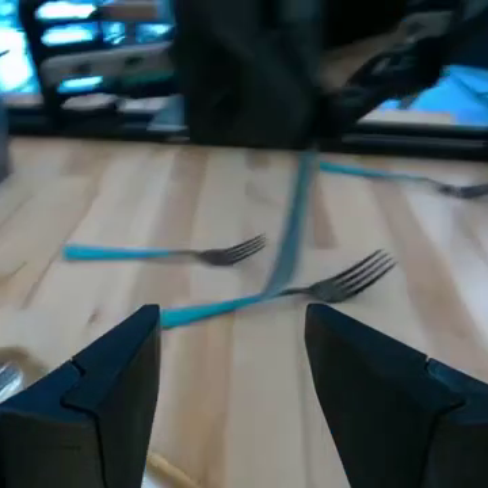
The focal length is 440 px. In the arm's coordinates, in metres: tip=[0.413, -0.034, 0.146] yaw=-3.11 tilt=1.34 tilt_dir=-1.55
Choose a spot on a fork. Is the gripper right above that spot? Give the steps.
Fork: pixel (224, 256)
Where the gripper would land: below the image
Error right in the image ~ 0.020 m
Error up in the image ~ 0.233 m
Image right, in the arm's axes = (cos(yaw), sin(yaw)) = (cos(-3.11), sin(-3.11)) = (-1.000, -0.032)
Image up, in the arm's axes = (-sin(yaw), cos(yaw)) = (0.032, -1.000)
Move = error right * image right + error up * image up = 0.020 * (-1.000, -0.032) + 0.233 * (0.032, -1.000) = (-0.013, -0.234) m
Target = tip + move = (0.413, -0.034) + (-0.013, -0.234) = (0.400, -0.268) m
Distance to move = sqrt((-0.013)**2 + (-0.234)**2) = 0.234 m
Lined up (within 0.02 m)? 0.234 >= 0.02, so no
